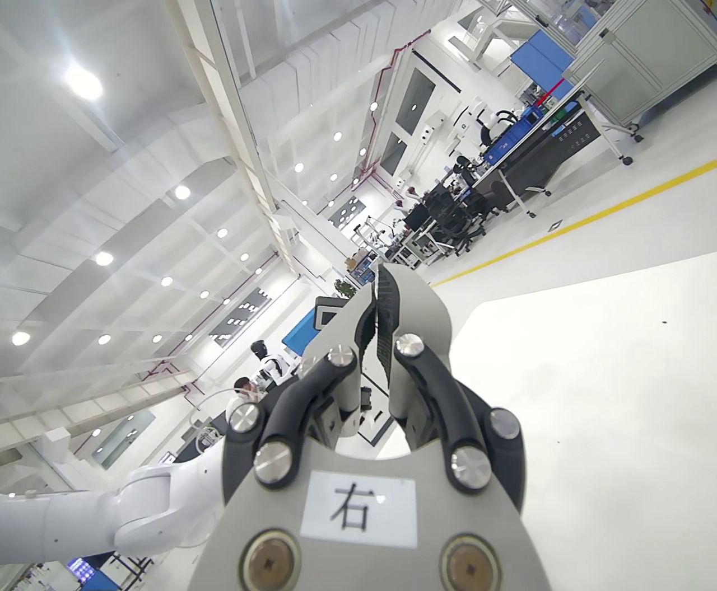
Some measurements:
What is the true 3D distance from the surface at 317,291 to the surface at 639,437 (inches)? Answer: From the surface at 317,291 to the surface at 639,437 it is 260.9 in.
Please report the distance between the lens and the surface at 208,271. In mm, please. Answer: Seen from the camera, the surface at 208,271 lies at a depth of 5387 mm.
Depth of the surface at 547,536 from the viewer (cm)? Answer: From the viewpoint of this photo, the surface at 547,536 is 20.8 cm away.
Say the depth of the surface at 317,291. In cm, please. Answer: The estimated depth of the surface at 317,291 from the camera is 669.5 cm.
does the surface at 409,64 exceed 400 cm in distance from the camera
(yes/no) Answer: Yes.
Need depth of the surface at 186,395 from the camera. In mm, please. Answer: From where the picture was taken, the surface at 186,395 is about 5869 mm away.
